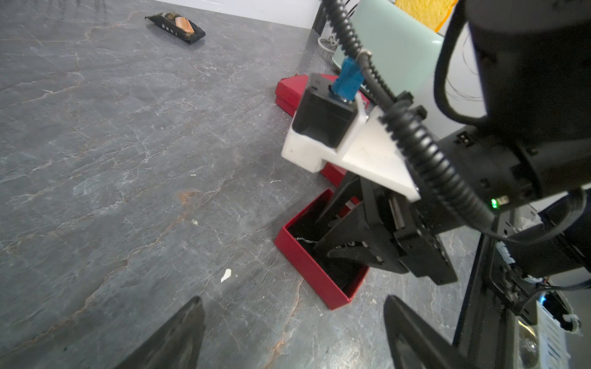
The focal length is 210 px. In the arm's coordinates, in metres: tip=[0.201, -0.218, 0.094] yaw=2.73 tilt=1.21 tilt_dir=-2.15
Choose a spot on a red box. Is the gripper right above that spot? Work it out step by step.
Red box: pixel (335, 297)
Going straight down, the gripper lands at: (248, 332)
Error right in the image ≈ 0.069 m
Error up in the image ≈ 0.024 m
Image right, in the arm's axes = (cos(yaw), sin(yaw)) = (cos(2.73), sin(2.73)) = (-0.916, 0.400)
Image up, in the arm's axes = (-sin(yaw), cos(yaw)) = (-0.400, -0.916)
Move = error right * image right + error up * image up = 0.069 * (-0.916, 0.400) + 0.024 * (-0.400, -0.916) = (-0.073, 0.006) m
Target = tip + move = (0.201, -0.218) + (-0.073, 0.006) = (0.128, -0.212) m
Distance to move = sqrt((-0.073)^2 + 0.006^2) = 0.073 m
Lined up (within 0.02 m)? 0.073 >= 0.02, so no
